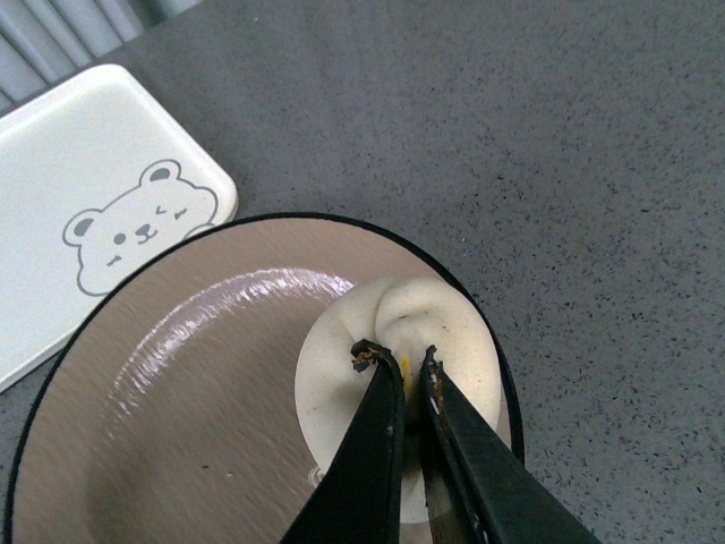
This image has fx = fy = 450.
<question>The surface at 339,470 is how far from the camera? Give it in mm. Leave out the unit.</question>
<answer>66</answer>
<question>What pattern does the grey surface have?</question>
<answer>Small dark speckles</answer>
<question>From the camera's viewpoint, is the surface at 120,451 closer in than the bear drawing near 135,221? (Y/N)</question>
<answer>Y</answer>
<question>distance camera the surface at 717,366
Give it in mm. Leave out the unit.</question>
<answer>222</answer>
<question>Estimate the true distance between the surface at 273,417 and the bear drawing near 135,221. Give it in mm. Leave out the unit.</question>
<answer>206</answer>
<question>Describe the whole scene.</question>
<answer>A dark two-fingered gripper is at a pale, rounded, bun-like item on a brown plate with a dark rim. A white board or tray with a winking bear face on it lies beside the plate. Both rest on a speckled grey surface, with a pale ridged object in the top left corner.</answer>
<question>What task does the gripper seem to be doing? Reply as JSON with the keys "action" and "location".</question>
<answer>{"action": "picking up or putting down a pale, bun-like item", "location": "a brown plate with a dark rim"}</answer>
